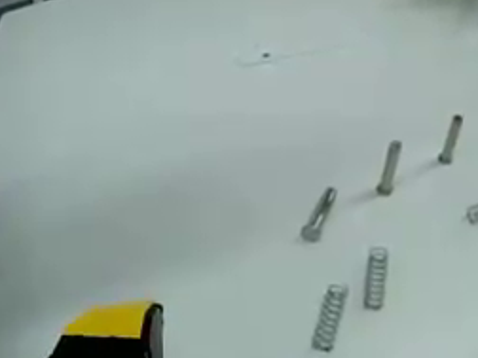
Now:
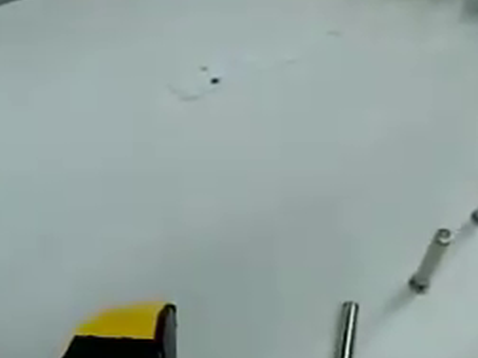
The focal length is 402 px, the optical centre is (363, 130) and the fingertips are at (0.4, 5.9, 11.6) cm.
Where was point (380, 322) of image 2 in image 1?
[348, 207]
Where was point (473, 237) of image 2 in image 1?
[436, 170]
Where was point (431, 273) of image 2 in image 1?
[393, 182]
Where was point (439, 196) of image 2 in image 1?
[420, 146]
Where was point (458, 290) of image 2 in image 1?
[415, 201]
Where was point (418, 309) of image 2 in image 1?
[380, 206]
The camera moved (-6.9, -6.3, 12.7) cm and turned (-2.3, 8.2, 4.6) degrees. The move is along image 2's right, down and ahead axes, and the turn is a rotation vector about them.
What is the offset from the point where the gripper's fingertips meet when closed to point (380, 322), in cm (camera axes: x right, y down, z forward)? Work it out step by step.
Match in image 1: (348, 207)
Lens distortion: too large to triangulate
Estimated depth ≈ 23.9 cm
Right of the camera ≈ 1.1 cm
Down from the camera ≈ 12.5 cm
From the fingertips = (right, down, depth) − fingertips = (1.1, 12.5, 23.9) − (0.4, 5.9, 11.6) = (0.7, 6.6, 12.3) cm
Between the fingers? no
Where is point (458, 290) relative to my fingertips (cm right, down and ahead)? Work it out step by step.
Match in image 1: (415, 201)
Lens distortion: too large to triangulate
Estimated depth ≈ 26.6 cm
Right of the camera ≈ 6.8 cm
Down from the camera ≈ 11.5 cm
From the fingertips = (right, down, depth) − fingertips = (6.8, 11.5, 26.6) − (0.4, 5.9, 11.6) = (6.4, 5.6, 15.0) cm
Between the fingers? no
